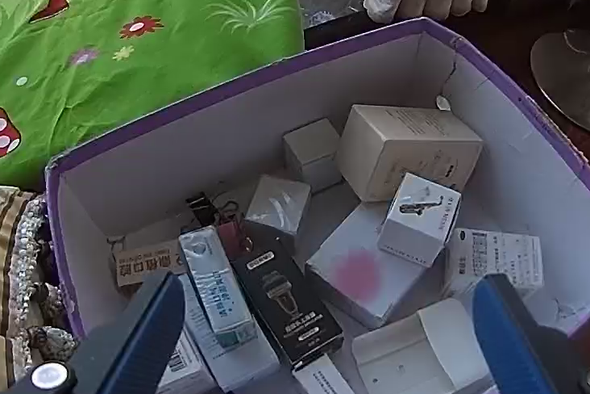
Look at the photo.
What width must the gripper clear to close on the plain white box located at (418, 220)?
4.2 cm
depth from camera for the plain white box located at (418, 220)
30.5 cm
